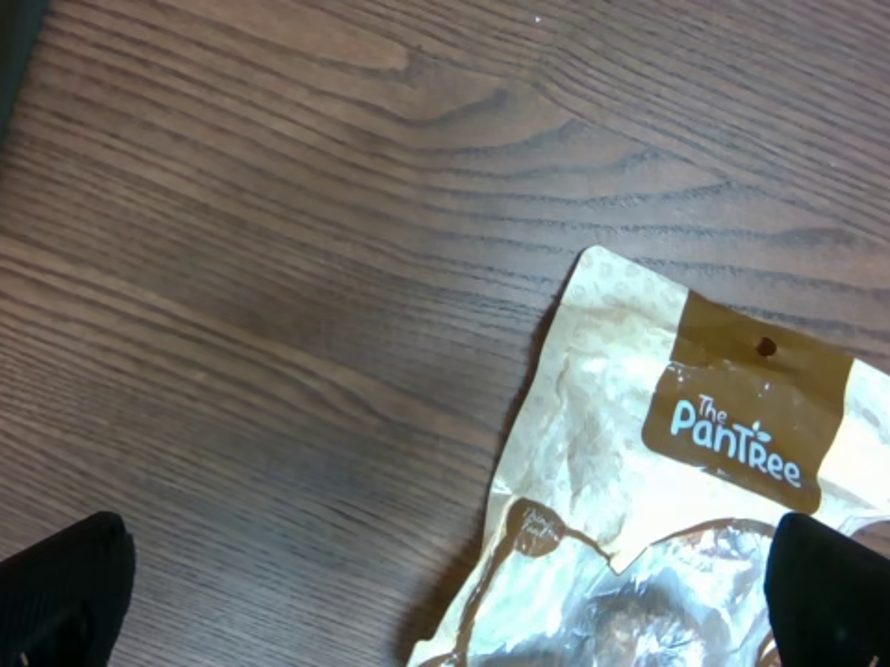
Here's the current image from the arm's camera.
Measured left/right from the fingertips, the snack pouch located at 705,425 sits 10 centimetres right.
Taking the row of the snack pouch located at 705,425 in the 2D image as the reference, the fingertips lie below it.
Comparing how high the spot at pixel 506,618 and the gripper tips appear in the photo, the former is lower.
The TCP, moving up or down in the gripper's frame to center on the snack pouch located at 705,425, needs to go 5 centimetres down.
